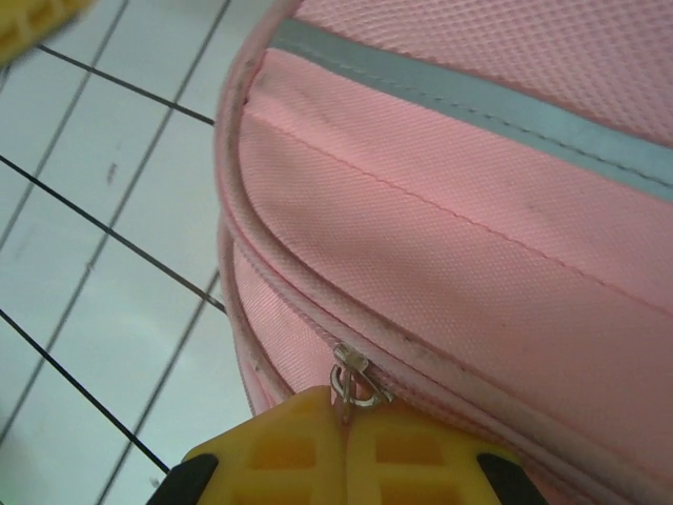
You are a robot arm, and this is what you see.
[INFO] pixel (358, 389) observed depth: 0.087 metres
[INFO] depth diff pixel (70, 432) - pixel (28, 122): -0.072 metres
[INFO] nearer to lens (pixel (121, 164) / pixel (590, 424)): pixel (590, 424)
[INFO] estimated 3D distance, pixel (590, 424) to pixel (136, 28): 0.379 metres
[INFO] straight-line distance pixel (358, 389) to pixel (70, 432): 0.275 metres
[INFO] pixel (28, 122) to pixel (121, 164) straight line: 0.121 metres
